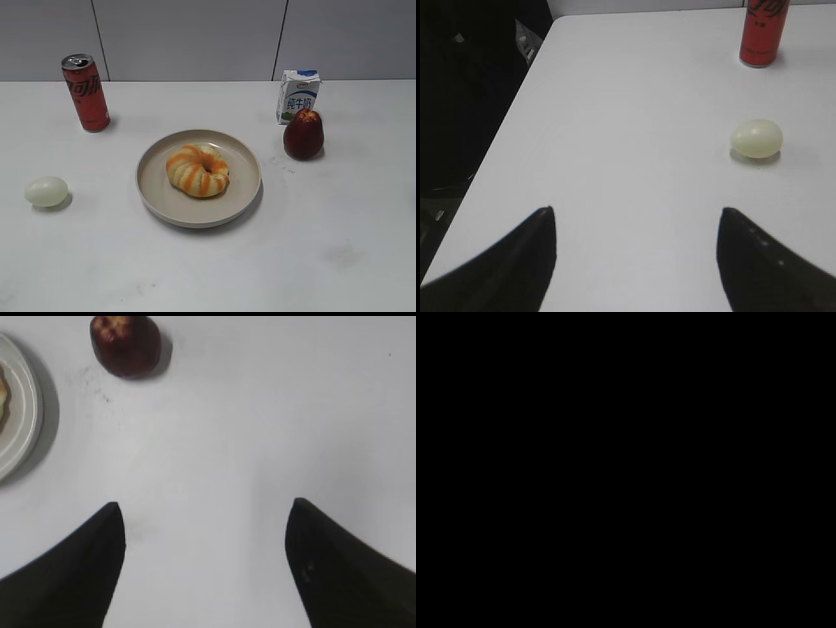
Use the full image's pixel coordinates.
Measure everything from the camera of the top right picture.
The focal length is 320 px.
Left or right of the claw is the pale egg at (756, 139)? Reply in plain English.
Relative to the end effector, the pale egg at (756, 139) falls on the right.
How far ahead, along the approach direction, is the pale egg at (756, 139) from the gripper fingers? Report lengths in cm. No need to be exact. Reply in plain English.
To be level with the pale egg at (756, 139), the gripper must still advance 23 centimeters.
